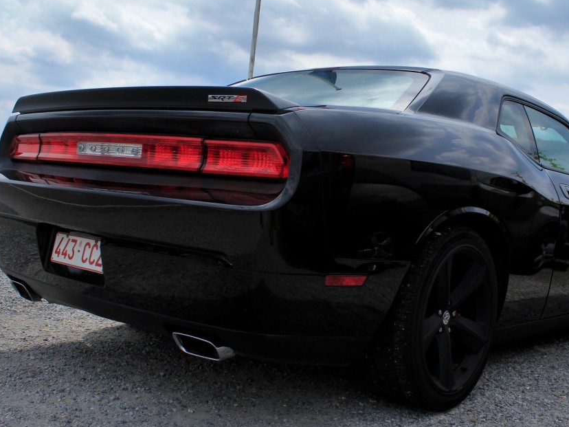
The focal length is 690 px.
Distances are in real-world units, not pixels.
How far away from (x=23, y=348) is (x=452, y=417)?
1959 millimetres

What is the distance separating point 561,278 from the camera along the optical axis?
3.42 m

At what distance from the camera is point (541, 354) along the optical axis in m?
3.84

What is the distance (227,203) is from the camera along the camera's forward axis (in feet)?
7.03

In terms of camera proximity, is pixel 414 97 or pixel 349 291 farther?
pixel 414 97

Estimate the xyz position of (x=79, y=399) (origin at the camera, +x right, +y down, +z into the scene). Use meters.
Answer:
(-0.75, 0.69, 2.59)

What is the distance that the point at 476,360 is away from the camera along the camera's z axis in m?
2.84

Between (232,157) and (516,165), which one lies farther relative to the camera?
(516,165)

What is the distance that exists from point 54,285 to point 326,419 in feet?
3.81

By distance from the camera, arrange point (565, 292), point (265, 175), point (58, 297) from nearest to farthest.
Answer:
1. point (265, 175)
2. point (58, 297)
3. point (565, 292)

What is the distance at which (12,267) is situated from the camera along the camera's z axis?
2957mm

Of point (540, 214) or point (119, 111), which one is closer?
point (119, 111)

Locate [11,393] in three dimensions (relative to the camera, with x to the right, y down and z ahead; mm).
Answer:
(-1012, 668, 2623)

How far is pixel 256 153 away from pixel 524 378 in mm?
1922

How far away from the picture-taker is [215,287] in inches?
86.2

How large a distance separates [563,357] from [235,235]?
2.53m

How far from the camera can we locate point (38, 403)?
253 cm

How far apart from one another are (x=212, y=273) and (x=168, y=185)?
345 mm

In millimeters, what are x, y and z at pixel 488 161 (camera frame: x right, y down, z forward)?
(848, -215, 2817)

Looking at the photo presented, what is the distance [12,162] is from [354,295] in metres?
1.69

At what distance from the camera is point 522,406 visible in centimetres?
286

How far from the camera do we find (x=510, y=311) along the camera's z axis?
123 inches

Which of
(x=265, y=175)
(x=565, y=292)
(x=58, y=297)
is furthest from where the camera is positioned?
(x=565, y=292)
